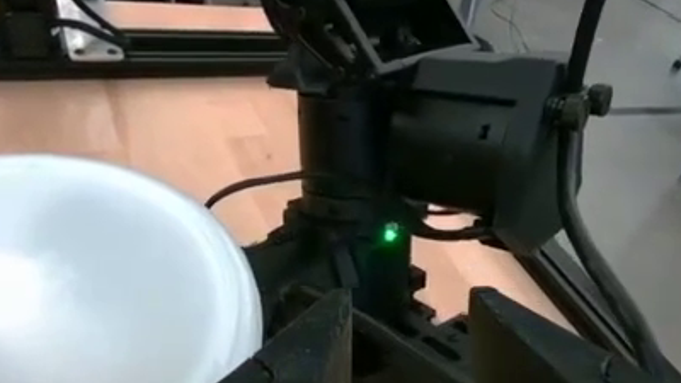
| measured depth of point (557, 9) | 3960 mm |
| lens-to-point (89, 293) distance | 119 mm |
| true distance point (424, 201) to point (557, 9) | 4231 mm |
| viewer distance to point (424, 201) | 240 mm |
| straight-line distance point (652, 285) to point (508, 12) | 2305 mm |
| viewer distance to point (462, 68) | 218 mm |
